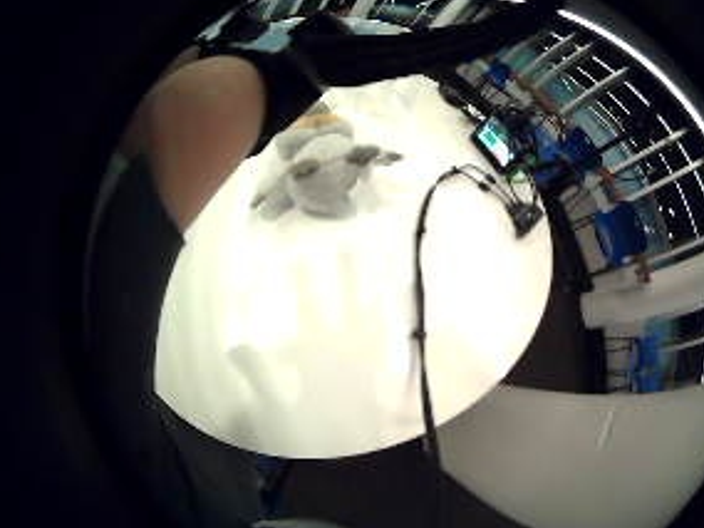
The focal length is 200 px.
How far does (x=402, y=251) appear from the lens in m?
0.224

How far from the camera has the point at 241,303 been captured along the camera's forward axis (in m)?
0.177

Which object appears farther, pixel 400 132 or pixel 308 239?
pixel 400 132

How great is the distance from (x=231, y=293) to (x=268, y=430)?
0.428 ft

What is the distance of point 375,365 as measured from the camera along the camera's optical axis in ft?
0.574

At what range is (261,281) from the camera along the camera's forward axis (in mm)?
188

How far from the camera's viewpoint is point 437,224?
25.1 centimetres

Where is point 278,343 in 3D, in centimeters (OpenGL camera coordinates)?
(-6.9, -6.9, -17.0)

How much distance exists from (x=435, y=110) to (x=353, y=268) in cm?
48.6

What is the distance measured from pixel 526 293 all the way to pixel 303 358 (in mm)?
335

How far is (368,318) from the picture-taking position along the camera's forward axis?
0.191 metres

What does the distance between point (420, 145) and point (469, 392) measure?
390 mm

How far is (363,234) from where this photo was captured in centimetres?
22.0

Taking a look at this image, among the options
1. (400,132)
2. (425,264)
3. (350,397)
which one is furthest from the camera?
(400,132)

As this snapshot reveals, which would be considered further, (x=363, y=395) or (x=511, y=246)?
(x=511, y=246)

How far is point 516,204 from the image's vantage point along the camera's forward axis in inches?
11.80

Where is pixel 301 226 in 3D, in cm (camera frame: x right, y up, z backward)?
(-5.5, 3.9, -21.3)

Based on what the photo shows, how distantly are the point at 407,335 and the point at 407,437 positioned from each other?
0.109m

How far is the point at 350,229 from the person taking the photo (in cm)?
22.0

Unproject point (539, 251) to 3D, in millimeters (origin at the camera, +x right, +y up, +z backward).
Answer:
(373, 32, -289)

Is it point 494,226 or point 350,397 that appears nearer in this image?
point 350,397

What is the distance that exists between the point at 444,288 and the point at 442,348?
0.230 ft

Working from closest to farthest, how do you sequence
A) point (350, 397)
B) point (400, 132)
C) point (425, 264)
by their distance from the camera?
point (350, 397) → point (425, 264) → point (400, 132)
